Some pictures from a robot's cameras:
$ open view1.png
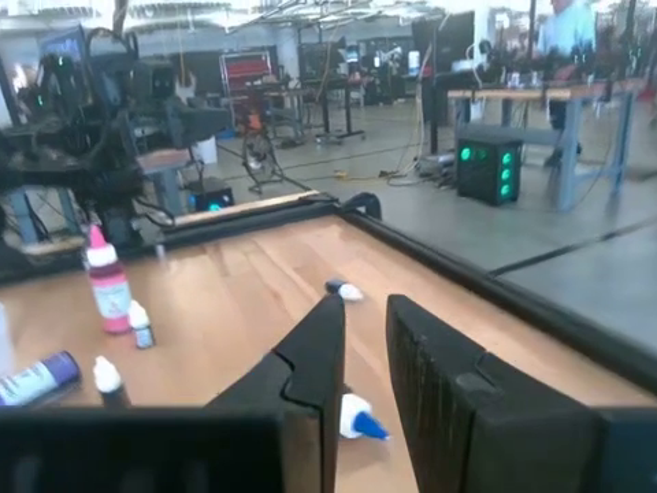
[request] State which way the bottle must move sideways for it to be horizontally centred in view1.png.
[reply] right
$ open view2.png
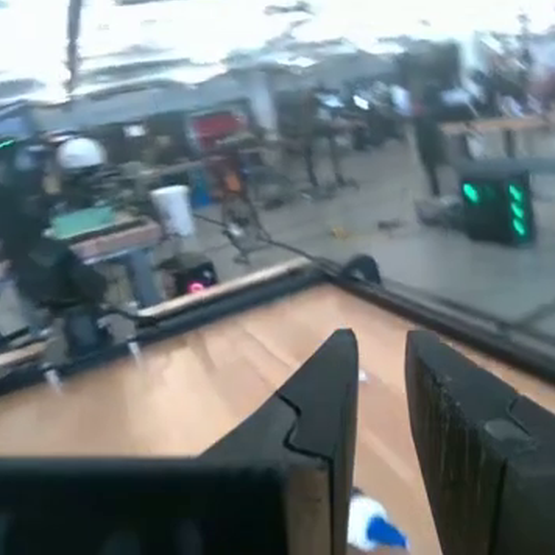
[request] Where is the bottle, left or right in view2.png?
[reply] right
